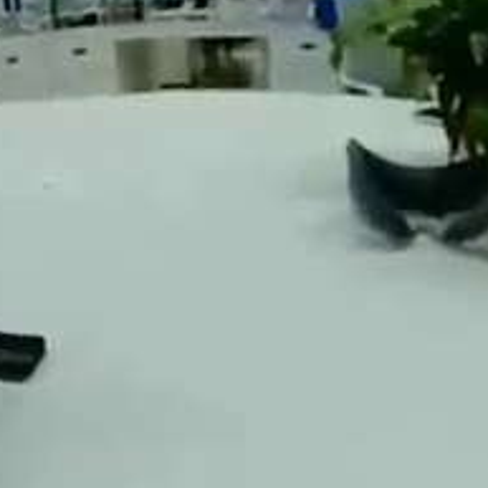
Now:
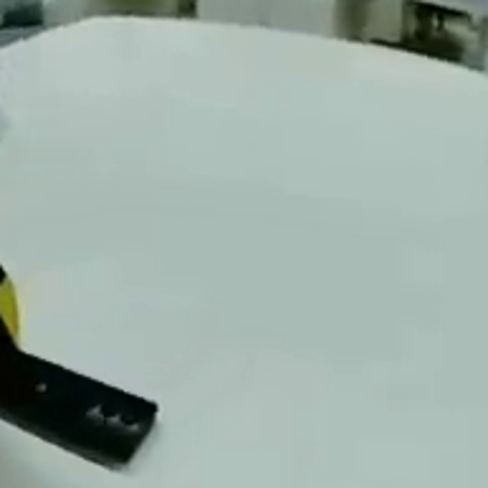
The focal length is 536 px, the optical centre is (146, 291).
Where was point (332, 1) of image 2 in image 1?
[112, 57]
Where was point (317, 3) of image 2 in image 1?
[98, 63]
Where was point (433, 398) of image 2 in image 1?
[215, 393]
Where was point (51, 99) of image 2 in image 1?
out of view
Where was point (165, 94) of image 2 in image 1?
out of view
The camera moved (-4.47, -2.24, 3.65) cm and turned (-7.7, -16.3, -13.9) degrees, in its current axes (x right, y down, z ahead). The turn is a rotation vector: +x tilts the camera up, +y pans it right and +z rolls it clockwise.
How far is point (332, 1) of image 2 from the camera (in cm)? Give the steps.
Same point in image 1: (112, 57)
Lens distortion: too large to triangulate
Estimated depth: about 212.7 cm
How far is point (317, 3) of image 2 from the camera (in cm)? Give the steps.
Same point in image 1: (98, 63)
Lens distortion: too large to triangulate
Estimated depth: about 216.4 cm
